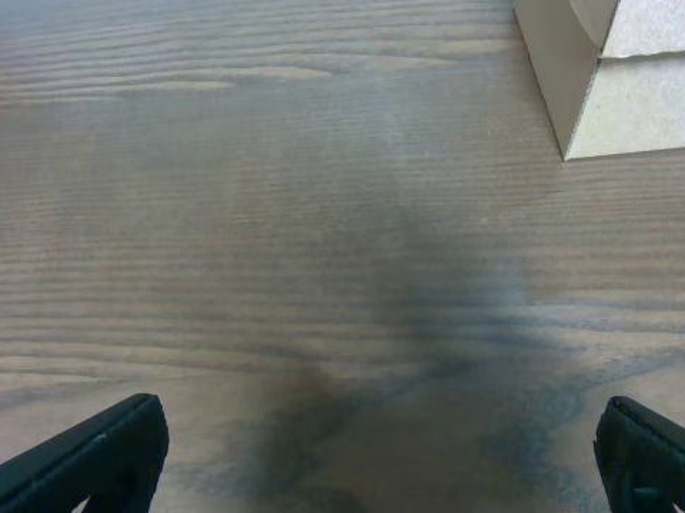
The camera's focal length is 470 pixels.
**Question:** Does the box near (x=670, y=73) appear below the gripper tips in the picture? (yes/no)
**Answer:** No.

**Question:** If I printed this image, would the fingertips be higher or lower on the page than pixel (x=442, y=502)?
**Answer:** Higher.

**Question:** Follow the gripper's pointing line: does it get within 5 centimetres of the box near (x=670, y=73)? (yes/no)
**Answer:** No.

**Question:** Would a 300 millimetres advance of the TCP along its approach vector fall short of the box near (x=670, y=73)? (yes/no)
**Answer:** No.

